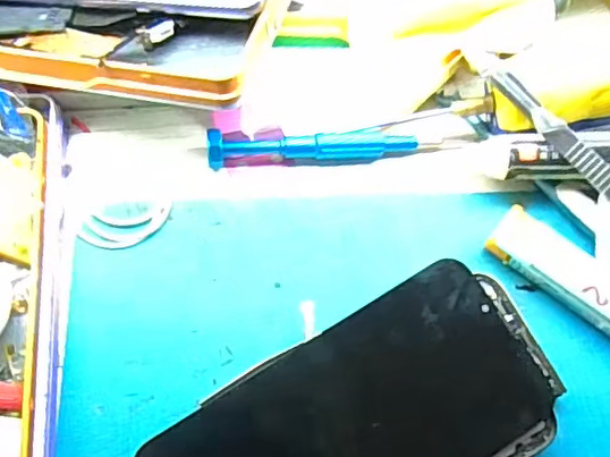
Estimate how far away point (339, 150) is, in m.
0.270
